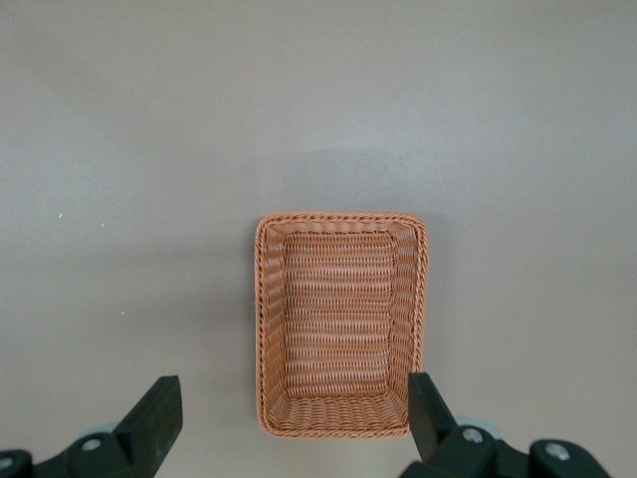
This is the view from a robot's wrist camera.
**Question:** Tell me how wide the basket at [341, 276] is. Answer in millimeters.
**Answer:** 242mm or so.

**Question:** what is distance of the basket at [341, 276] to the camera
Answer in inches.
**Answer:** Its depth is about 23.8in.

